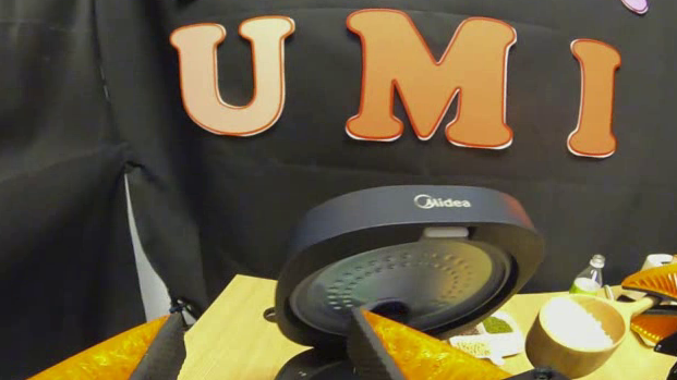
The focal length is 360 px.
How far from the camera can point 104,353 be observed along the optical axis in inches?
3.58

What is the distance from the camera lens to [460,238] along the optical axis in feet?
0.75

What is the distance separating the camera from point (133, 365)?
0.295 feet

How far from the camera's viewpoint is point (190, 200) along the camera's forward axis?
3.158ft

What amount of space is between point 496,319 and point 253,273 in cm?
67.9

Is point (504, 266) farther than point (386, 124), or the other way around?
point (386, 124)

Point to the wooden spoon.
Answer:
[576, 332]

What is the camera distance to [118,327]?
0.89 meters

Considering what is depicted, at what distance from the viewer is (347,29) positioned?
663 millimetres

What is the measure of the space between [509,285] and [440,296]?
7.1cm

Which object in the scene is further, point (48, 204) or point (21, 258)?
point (48, 204)

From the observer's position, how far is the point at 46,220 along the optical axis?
0.58 meters

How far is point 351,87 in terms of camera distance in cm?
70.3

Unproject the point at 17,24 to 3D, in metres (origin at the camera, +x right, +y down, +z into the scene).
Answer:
(-0.655, -0.410, 0.419)

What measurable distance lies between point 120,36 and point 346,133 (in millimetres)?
687

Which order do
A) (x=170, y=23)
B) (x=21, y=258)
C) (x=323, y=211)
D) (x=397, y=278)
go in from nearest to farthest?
(x=323, y=211) < (x=397, y=278) < (x=21, y=258) < (x=170, y=23)

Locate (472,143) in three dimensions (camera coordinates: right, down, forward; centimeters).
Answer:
(28.7, -10.5, 69.3)

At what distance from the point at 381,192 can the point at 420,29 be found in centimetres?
56.2
